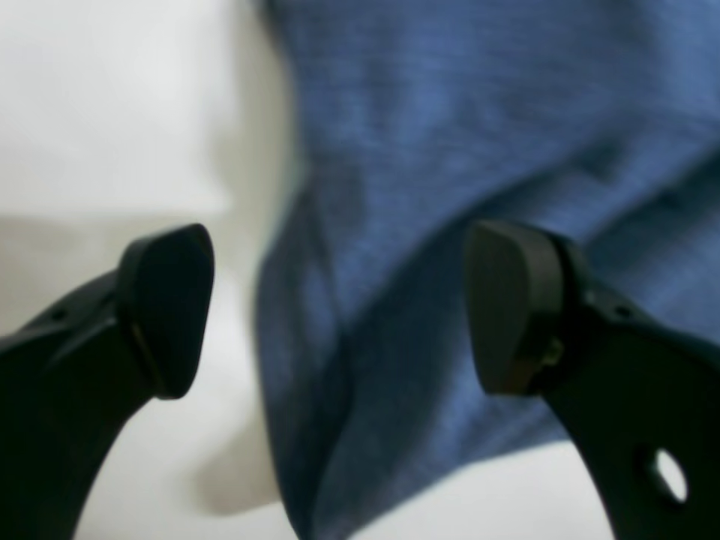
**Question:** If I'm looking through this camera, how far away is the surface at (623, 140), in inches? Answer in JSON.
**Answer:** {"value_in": 6.9}

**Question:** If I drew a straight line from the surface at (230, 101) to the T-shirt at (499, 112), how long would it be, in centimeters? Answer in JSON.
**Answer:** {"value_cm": 10.9}

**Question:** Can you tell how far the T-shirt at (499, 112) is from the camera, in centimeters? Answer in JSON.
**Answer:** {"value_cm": 16.6}

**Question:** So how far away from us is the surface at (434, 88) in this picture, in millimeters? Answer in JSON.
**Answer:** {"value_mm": 160}

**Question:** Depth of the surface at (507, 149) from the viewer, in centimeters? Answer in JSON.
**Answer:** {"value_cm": 17.0}

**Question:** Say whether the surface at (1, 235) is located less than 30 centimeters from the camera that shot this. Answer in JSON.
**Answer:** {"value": true}

